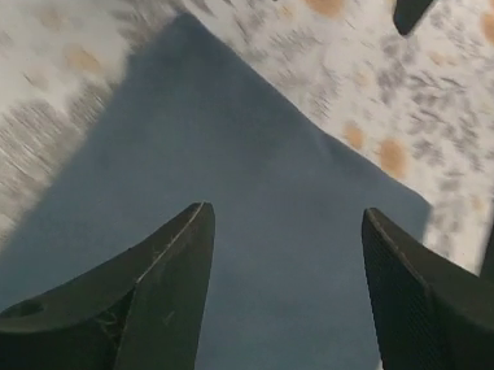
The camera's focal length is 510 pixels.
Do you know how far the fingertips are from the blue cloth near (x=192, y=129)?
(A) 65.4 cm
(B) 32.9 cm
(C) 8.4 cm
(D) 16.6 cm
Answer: D
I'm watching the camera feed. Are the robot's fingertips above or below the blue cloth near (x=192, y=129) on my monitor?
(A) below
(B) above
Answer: A
